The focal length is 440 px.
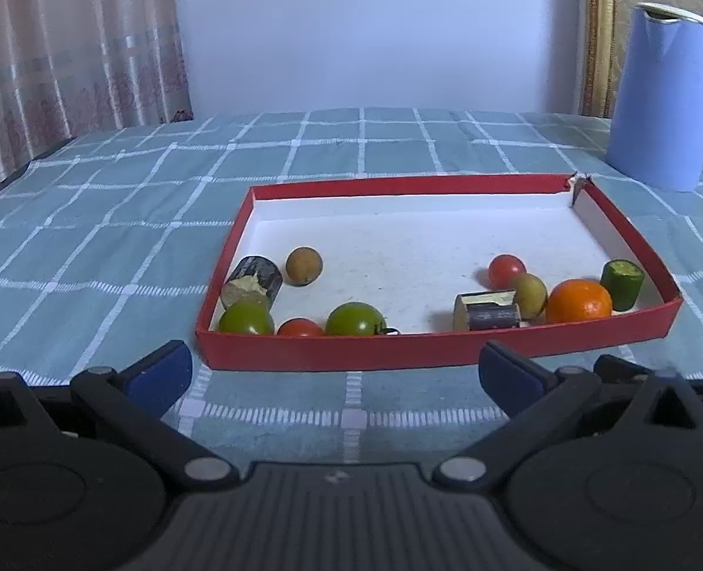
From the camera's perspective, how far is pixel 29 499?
0.046 metres

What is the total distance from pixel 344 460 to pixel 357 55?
3.635 ft

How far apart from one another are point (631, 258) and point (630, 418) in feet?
0.927

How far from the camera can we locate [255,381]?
0.790ft

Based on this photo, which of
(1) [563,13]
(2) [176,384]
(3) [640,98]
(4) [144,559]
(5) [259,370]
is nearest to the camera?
(4) [144,559]

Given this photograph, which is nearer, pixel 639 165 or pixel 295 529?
pixel 295 529

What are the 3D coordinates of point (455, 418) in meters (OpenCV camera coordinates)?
(0.055, 0.071, 0.220)

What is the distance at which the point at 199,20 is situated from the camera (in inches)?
43.09

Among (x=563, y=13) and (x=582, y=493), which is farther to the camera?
(x=563, y=13)

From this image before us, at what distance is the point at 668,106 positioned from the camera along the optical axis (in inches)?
15.17

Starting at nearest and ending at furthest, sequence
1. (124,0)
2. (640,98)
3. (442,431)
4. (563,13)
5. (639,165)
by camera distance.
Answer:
1. (442,431)
2. (640,98)
3. (639,165)
4. (563,13)
5. (124,0)

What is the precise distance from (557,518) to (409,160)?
0.485 meters

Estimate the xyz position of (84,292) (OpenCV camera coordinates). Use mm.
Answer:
(-214, 10, 305)

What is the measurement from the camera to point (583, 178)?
0.365 m

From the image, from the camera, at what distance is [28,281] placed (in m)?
0.317

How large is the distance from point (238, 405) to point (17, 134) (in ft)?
3.286

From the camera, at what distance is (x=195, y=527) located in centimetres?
4.9

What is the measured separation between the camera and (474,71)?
3.293 feet

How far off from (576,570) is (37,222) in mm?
545

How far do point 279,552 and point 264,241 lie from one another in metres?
0.323

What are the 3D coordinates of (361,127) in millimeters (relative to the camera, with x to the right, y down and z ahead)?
(15, -227, 602)

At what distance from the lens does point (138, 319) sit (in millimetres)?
283

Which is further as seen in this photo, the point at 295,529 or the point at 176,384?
the point at 176,384
